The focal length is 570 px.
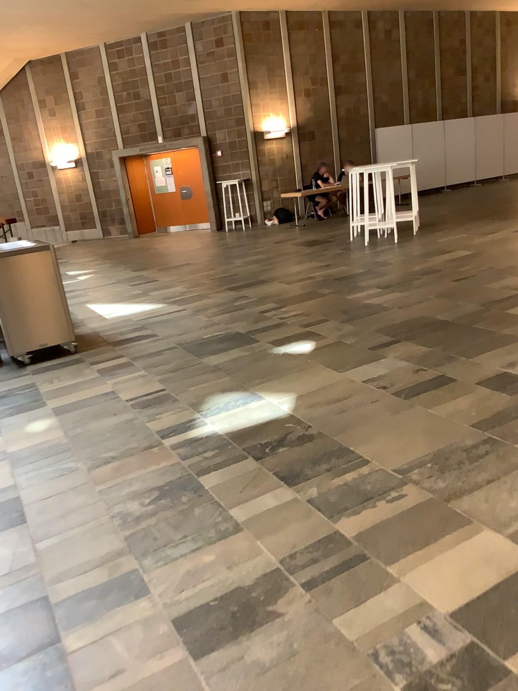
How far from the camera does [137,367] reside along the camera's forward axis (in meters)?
4.64

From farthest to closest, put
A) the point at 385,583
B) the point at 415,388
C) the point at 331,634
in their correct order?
the point at 415,388 > the point at 385,583 > the point at 331,634

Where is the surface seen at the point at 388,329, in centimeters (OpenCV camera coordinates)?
(108, -7, 475)

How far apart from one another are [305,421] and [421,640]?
1666 mm

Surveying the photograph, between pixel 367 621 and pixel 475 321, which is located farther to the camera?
pixel 475 321

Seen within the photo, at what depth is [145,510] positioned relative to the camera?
2635 millimetres

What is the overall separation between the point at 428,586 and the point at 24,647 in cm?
139

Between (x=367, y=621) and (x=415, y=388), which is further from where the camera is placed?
(x=415, y=388)

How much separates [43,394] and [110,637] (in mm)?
2712

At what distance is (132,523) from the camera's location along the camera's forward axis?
8.34 ft

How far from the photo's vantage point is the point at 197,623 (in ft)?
6.35

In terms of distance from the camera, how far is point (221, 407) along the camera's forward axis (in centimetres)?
365

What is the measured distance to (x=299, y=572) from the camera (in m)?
2.12

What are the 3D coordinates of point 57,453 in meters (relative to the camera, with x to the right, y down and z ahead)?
(-1.16, 0.67, 3.31)

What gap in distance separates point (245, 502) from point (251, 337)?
250 cm

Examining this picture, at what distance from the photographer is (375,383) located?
3758 millimetres

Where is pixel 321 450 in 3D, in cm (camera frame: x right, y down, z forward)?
(33, 58, 297)

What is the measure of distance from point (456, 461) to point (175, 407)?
1.81m

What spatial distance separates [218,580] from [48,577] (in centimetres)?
69

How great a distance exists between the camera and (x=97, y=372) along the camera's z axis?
464cm

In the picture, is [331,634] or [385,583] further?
[385,583]

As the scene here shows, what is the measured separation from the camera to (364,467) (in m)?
2.77

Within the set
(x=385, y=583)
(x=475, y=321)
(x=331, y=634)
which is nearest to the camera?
(x=331, y=634)
